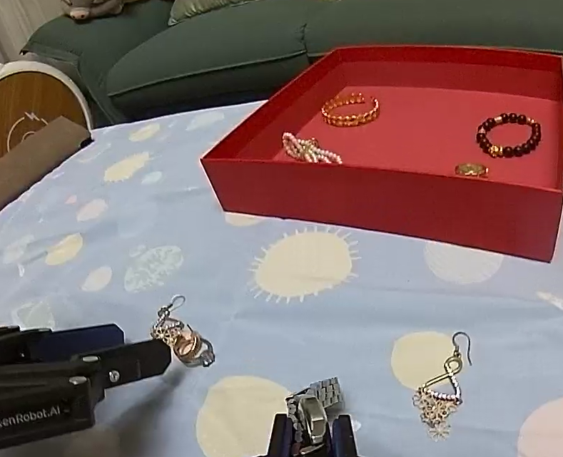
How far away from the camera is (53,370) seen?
0.504 ft

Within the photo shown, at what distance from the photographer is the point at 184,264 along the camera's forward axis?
0.308 meters

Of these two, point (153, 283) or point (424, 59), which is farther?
point (424, 59)

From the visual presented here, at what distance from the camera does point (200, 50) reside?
110.9cm

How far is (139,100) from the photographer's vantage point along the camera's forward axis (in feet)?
4.171

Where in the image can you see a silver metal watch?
(317, 402)

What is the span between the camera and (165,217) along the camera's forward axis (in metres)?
0.369

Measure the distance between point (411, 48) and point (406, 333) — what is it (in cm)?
32.2

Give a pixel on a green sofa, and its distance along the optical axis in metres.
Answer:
(454, 13), 0.800 metres

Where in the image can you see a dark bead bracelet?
[509,135]

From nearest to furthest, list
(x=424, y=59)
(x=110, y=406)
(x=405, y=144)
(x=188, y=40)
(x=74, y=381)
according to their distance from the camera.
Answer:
(x=74, y=381) < (x=110, y=406) < (x=405, y=144) < (x=424, y=59) < (x=188, y=40)

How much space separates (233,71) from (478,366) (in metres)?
1.031

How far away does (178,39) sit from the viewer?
1200 millimetres

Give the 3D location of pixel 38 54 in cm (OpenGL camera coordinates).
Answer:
(-86.2, 66.0, -131.4)

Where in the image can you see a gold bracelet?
[350,110]

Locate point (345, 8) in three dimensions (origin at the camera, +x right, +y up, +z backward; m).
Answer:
(0.140, 0.537, -0.960)

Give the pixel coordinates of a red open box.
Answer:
(382, 195)

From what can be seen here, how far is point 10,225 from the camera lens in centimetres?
50.0

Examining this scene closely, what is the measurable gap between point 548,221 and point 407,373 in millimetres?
110

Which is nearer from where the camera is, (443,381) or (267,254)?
(443,381)

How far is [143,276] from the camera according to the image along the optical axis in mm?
313

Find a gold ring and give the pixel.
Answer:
(473,170)

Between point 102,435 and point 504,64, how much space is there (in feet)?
1.463
